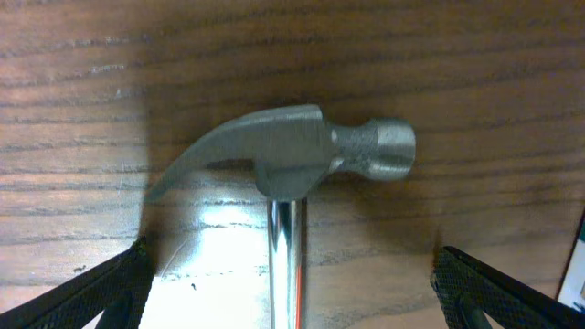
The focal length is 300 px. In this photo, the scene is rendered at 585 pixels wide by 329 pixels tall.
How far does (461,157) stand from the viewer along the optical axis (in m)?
0.087

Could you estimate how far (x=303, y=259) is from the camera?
3.85 inches

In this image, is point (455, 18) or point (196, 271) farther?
point (196, 271)

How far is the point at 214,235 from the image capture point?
0.095m

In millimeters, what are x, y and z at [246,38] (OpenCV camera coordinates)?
(-11, -32, 77)

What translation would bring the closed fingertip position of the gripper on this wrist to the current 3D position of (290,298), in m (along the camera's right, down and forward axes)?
(0.000, 0.010, 0.003)

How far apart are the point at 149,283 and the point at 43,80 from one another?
0.067 metres

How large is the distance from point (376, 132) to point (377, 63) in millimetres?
20

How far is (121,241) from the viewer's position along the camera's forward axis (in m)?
0.096

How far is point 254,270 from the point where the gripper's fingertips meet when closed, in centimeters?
1.2

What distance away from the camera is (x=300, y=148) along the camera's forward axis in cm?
7.1

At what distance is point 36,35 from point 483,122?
12.3cm

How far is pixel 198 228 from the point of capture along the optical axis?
94 mm

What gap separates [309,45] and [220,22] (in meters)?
0.023

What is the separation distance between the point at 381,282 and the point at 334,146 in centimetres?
5.8

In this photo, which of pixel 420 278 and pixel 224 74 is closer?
pixel 224 74

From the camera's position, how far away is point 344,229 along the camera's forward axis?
0.309 ft

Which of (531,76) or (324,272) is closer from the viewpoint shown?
(531,76)

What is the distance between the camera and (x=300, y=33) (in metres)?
0.076

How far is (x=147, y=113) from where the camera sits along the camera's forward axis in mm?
83

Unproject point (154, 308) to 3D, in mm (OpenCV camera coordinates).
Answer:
(-48, 52, 105)

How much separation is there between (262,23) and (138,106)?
0.041m

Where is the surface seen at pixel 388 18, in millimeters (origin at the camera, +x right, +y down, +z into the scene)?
(25, -37, 75)

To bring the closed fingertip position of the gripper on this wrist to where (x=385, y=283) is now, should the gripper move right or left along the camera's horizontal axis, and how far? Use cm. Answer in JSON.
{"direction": "right", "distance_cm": 3.3}
